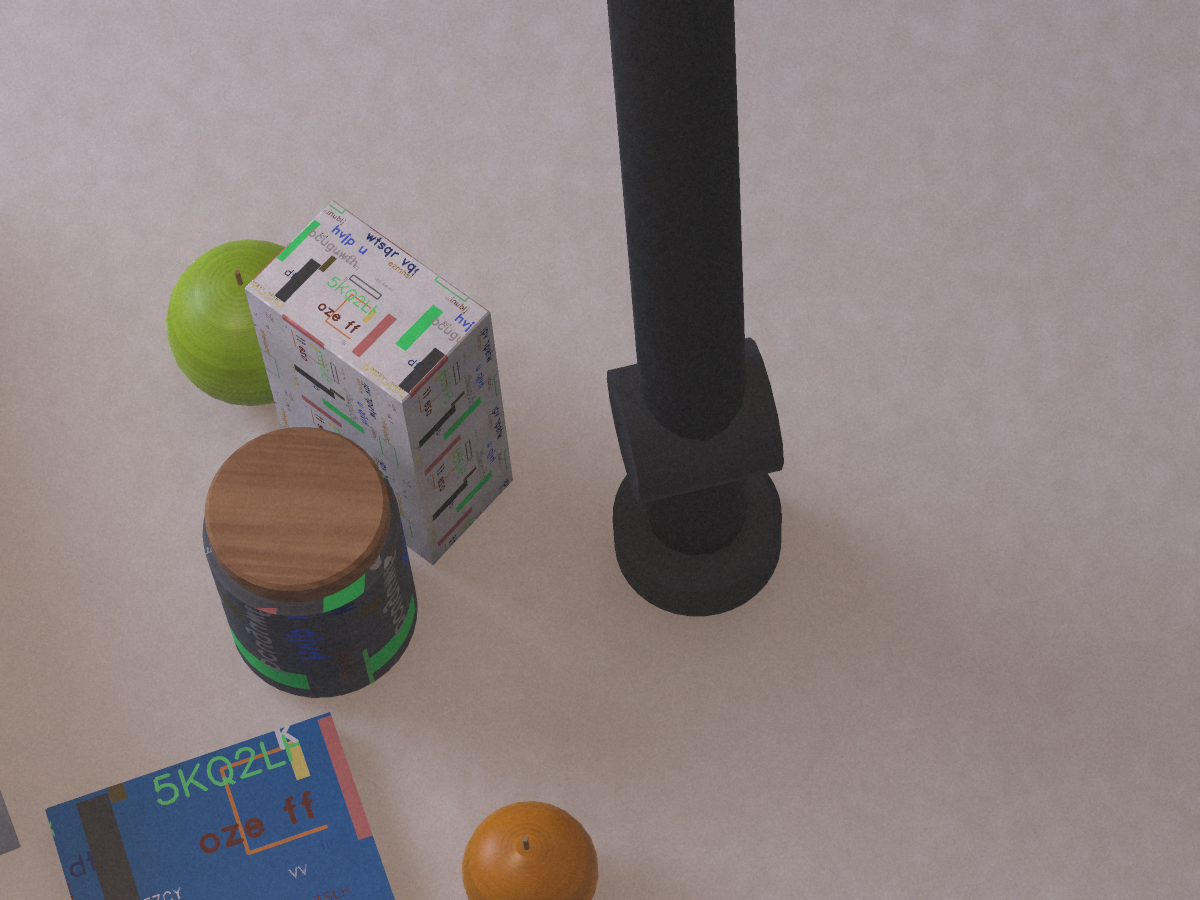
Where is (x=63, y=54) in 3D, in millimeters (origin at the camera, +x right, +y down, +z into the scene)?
(-275, -203, 1667)

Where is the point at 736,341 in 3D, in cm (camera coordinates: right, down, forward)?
(5.6, -4.5, 134.2)

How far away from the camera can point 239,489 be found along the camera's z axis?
141.6 centimetres

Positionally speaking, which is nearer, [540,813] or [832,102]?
[540,813]

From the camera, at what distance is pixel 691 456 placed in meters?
1.388

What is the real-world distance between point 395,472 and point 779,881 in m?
0.250

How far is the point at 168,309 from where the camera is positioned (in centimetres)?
153.3

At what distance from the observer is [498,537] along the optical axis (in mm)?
1528

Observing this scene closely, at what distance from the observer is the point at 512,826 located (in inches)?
55.24

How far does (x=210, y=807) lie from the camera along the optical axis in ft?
4.774

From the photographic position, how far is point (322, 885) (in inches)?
56.53

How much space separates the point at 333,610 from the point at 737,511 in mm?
190

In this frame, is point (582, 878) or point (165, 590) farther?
point (165, 590)

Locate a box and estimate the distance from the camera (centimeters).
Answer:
(387, 370), 138.9 centimeters

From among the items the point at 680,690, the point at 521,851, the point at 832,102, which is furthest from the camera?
the point at 832,102

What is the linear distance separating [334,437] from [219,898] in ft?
0.688

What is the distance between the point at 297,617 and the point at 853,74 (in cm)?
43.6

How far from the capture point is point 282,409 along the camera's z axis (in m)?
1.503
